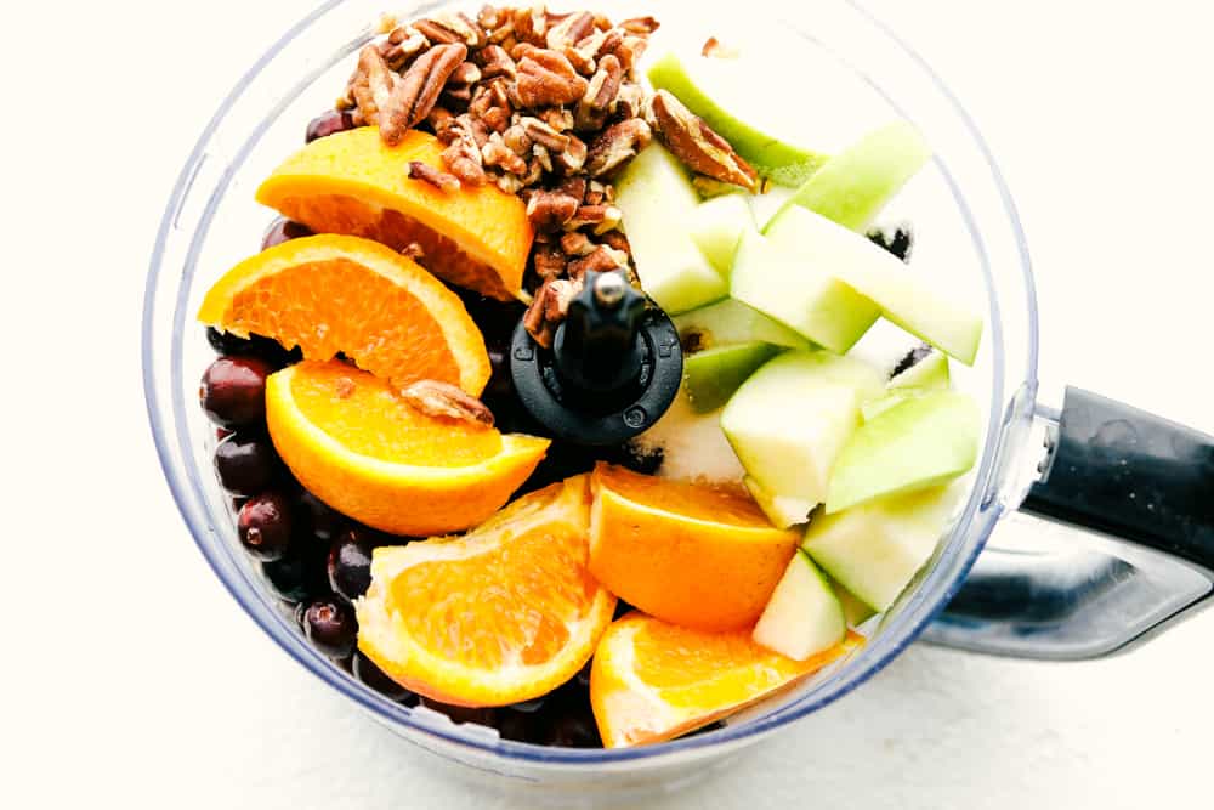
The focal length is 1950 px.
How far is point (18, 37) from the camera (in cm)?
61.2
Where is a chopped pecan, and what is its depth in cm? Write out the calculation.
Position in the image: (697, 142)
Opposite edges: (650, 102), (753, 190)
Size in the image = sqrt((753 - 650)**2 + (190 - 102)**2) = 135 px
True size ~ 3.3 cm
Depth = focal length * true size / size in the image = 1950 * 3.3 / 135 = 47.7 cm
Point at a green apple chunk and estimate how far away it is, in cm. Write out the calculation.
Position in the image: (874, 282)
Opposite edges: (770, 224), (979, 340)
Size in the image = sqrt((979 - 770)**2 + (340 - 224)**2) = 239 px
True size ~ 5.6 cm
Depth = focal length * true size / size in the image = 1950 * 5.6 / 239 = 45.7 cm
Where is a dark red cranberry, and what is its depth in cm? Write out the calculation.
Position in the image: (351, 564)
Opposite edges: (346, 600), (355, 528)
Size in the image = sqrt((355 - 346)**2 + (600 - 528)**2) = 73 px
True size ~ 1.7 cm
Depth = focal length * true size / size in the image = 1950 * 1.7 / 73 = 45.4 cm
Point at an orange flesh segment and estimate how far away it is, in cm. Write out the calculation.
Position in the image: (386, 422)
Opposite edges: (291, 385), (486, 458)
Size in the image = sqrt((486 - 291)**2 + (458 - 385)**2) = 208 px
True size ~ 4.8 cm
Depth = focal length * true size / size in the image = 1950 * 4.8 / 208 = 45.0 cm
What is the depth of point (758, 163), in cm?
49.3
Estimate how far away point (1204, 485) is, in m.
0.439
